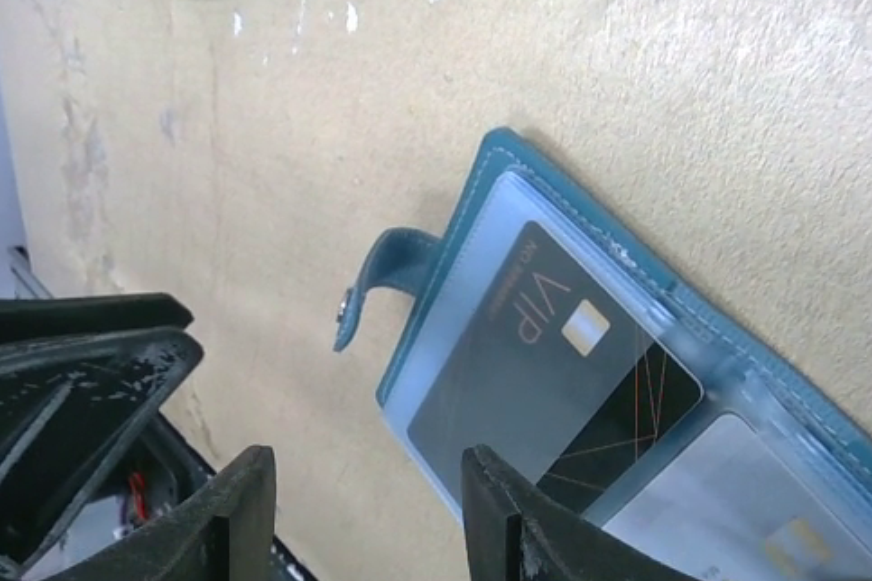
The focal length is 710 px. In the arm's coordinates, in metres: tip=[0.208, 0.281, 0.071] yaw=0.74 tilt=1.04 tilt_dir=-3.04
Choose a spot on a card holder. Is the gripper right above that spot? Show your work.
Card holder: at (555, 347)
Going straight down, the gripper lands at: (525, 407)
Offset right in the picture ≈ 0.008 m
Offset up in the picture ≈ 0.017 m
Picture right, in the arm's axes = (cos(yaw), sin(yaw)) = (cos(0.74), sin(0.74)) = (0.738, 0.674)
Picture up, in the arm's axes = (-sin(yaw), cos(yaw)) = (-0.674, 0.738)
Move = offset right · picture right + offset up · picture up = 0.008 · (0.738, 0.674) + 0.017 · (-0.674, 0.738) = (-0.006, 0.018) m
New position = tip + move = (0.208, 0.281) + (-0.006, 0.018) = (0.202, 0.299) m
Length of the move = √((-0.006)² + 0.018²) = 0.019 m
Lined up (within 0.02 m)? 0.019 < 0.02, so yes
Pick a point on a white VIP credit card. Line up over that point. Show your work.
White VIP credit card: at (724, 516)
Going straight down, the gripper lands at: (525, 407)
Offset right in the picture ≈ 0.052 m
Offset up in the picture ≈ -0.007 m
Picture right, in the arm's axes = (cos(yaw), sin(yaw)) = (cos(0.74), sin(0.74)) = (0.738, 0.674)
Picture up, in the arm's axes = (-sin(yaw), cos(yaw)) = (-0.674, 0.738)
Move = offset right · picture right + offset up · picture up = 0.052 · (0.738, 0.674) + (-0.007) · (-0.674, 0.738) = (0.043, 0.030) m
New position = tip + move = (0.208, 0.281) + (0.043, 0.030) = (0.251, 0.311) m
Length of the move = √(0.043² + 0.030²) = 0.052 m
Lined up already (within 0.02 m)? 0.052 ≥ 0.02, so no
